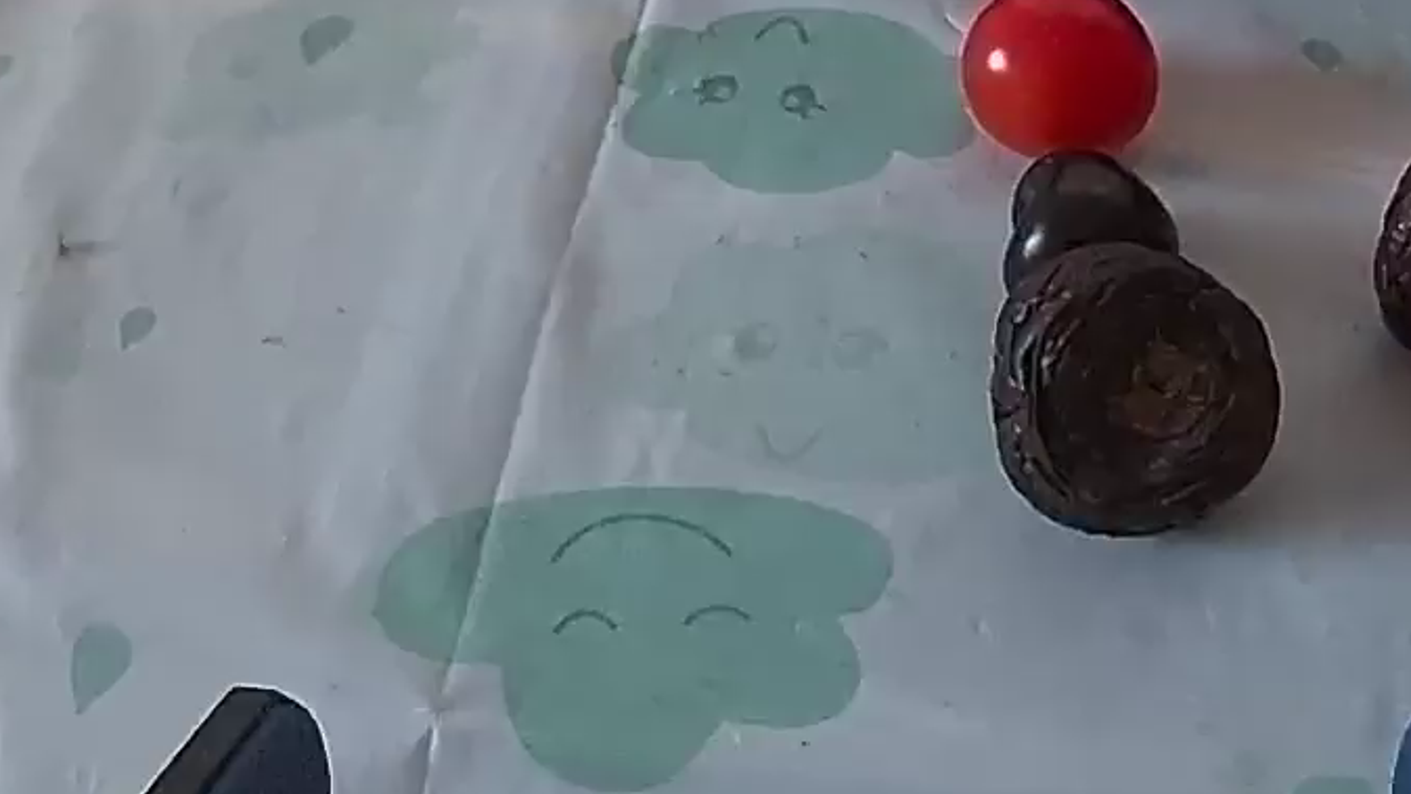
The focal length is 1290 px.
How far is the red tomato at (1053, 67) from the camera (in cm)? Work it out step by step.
Real size ≈ 3.1 cm
Opposite edges: (959, 67), (1158, 67)
Apparent size = 1158 − 959 = 199 px
Distance = focal length × real size / apparent size = 1290 × 3.1 / 199 = 20.1 cm
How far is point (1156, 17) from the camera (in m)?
0.23
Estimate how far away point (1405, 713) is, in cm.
15.4
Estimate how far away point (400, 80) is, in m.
0.23
